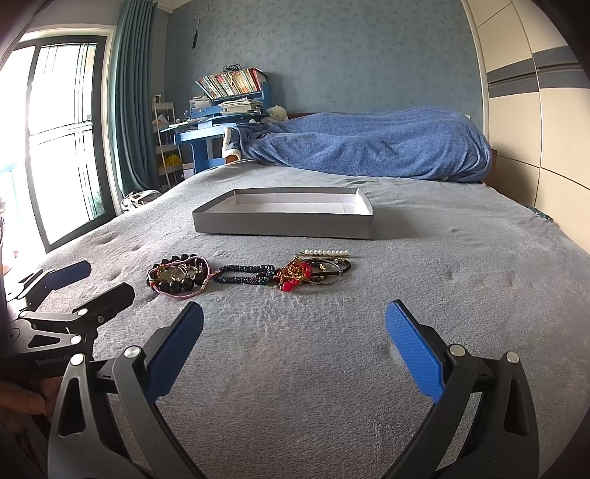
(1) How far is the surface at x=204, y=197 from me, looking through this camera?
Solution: The image puts the surface at x=204, y=197 at a depth of 61.3 centimetres.
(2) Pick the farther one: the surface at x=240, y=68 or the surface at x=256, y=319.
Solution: Seen from the camera, of the surface at x=240, y=68 and the surface at x=256, y=319 the further one is the surface at x=240, y=68.
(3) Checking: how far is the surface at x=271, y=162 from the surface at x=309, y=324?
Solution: Between the surface at x=271, y=162 and the surface at x=309, y=324, the distance is 106.0 centimetres.
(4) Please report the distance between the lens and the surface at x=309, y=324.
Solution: From where the picture was taken, the surface at x=309, y=324 is about 18.0 centimetres away.
